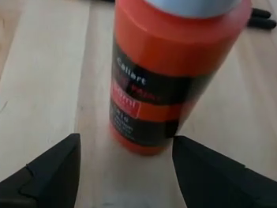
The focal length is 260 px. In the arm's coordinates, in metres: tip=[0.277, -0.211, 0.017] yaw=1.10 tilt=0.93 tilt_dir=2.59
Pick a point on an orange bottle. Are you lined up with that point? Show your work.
Orange bottle: pixel (166, 58)
Where the gripper would land, going straight down: (127, 145)
Offset right in the picture ≈ 0.000 m
Offset up in the picture ≈ -0.001 m
Picture right, in the arm's axes = (cos(yaw), sin(yaw)) = (cos(1.10), sin(1.10)) = (0.454, 0.891)
Picture up, in the arm's axes = (-sin(yaw), cos(yaw)) = (-0.891, 0.454)
Move = offset right × picture right + offset up × picture up = 0.000 × (0.454, 0.891) + (-0.001) × (-0.891, 0.454) = (0.001, 0.000) m
Goal = tip + move = (0.277, -0.211) + (0.001, 0.000) = (0.278, -0.211) m
Length of the move = √(0.001² + 0.000²) = 0.001 m
Lined up (within 0.02 m)? 0.001 < 0.02, so yes
